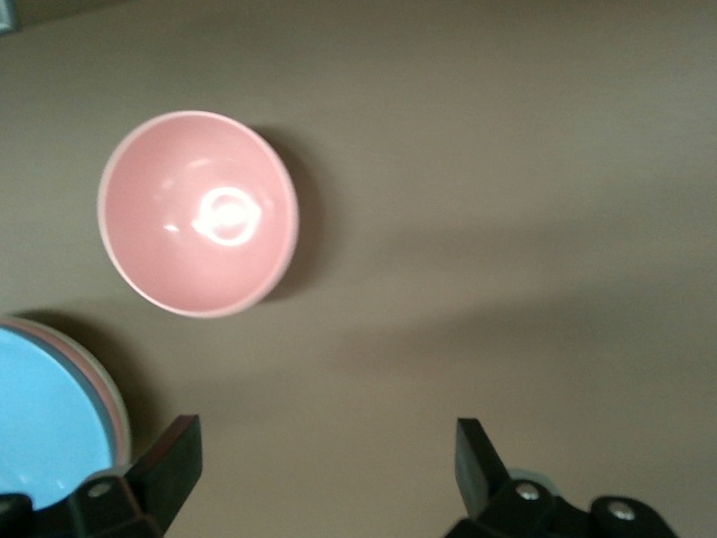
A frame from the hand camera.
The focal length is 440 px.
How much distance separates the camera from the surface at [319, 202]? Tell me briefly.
About 33.2 cm from the camera.

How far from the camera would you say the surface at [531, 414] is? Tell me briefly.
Roughly 33.8 cm from the viewpoint.

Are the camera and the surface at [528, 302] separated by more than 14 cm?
Yes.

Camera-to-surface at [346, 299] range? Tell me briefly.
Approximately 33.9 cm.

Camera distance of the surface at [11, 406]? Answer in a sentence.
The surface at [11, 406] sits about 35.8 cm away.

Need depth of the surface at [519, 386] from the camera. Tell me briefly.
Around 33.6 cm.

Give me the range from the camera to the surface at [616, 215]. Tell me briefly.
Estimated at 31.5 cm.

